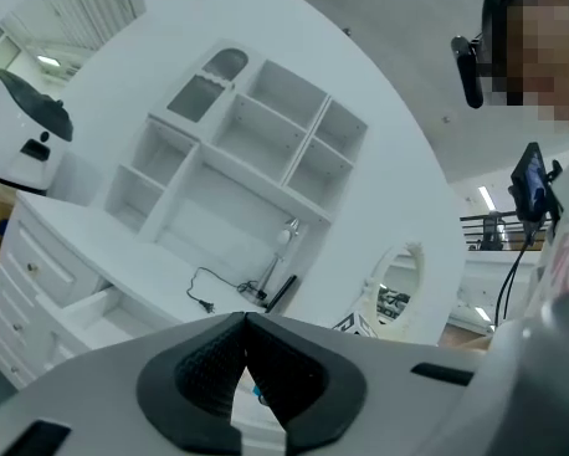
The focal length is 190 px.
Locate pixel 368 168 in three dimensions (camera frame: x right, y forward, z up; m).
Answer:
(0.568, 1.208, 0.387)

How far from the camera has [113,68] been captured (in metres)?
0.677

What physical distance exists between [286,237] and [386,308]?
40.56 inches

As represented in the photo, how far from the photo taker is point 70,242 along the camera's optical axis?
25.5cm

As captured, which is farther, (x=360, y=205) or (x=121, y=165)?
(x=360, y=205)

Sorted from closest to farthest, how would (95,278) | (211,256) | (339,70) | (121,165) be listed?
(95,278) < (121,165) < (211,256) < (339,70)

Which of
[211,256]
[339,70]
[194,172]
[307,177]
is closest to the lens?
[194,172]

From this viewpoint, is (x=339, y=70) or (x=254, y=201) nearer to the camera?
(x=254, y=201)

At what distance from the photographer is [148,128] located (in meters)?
0.622

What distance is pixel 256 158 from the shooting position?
985 millimetres

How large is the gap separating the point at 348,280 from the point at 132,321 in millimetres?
1091

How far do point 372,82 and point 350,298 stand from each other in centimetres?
168.7

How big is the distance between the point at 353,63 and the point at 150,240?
77.95 inches

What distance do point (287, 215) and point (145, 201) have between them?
2.517 ft

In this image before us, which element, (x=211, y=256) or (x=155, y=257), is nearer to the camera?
(x=155, y=257)

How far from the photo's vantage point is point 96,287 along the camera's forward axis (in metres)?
0.276

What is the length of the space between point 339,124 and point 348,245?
71.0cm

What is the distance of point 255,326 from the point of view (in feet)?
0.319

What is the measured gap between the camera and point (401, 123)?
139.0 cm

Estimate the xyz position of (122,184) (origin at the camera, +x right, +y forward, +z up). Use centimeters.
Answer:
(-73.9, 64.8, 20.0)

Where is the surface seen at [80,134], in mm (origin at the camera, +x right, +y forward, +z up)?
(-1175, 618, 557)

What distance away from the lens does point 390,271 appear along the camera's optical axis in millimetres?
1252

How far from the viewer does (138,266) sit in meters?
0.426
